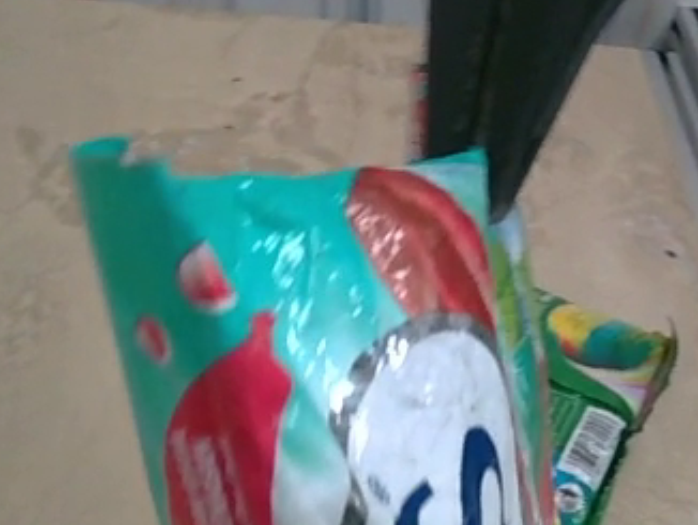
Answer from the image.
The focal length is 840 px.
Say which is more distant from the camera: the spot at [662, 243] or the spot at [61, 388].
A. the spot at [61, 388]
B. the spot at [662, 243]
B. the spot at [662, 243]
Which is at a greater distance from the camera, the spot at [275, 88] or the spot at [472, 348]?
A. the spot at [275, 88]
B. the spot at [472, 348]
A. the spot at [275, 88]
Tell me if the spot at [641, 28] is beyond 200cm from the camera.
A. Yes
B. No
B. No
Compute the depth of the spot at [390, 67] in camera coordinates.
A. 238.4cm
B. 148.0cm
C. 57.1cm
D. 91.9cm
C. 57.1cm
